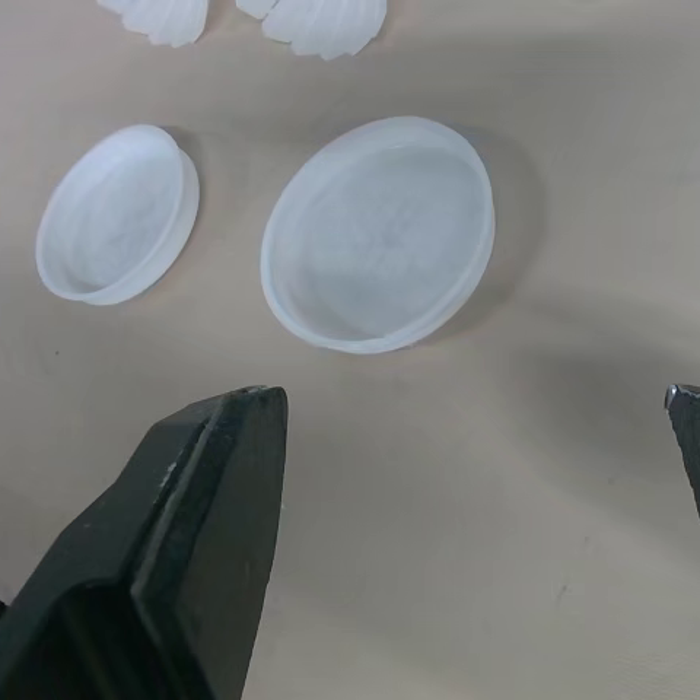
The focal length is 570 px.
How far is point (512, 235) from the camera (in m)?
0.138
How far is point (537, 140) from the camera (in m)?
0.144
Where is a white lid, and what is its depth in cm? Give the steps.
Position in the image: (378, 241)
Opposite edges: (289, 330), (472, 147)
Size in the image = √((472 − 289)² + (330 − 147)²) = 259 px
True size ≈ 6.4 cm
Distance = focal length × true size ÷ size in the image = 570 × 6.4 ÷ 259 = 14.1 cm
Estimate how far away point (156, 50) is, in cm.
21.9
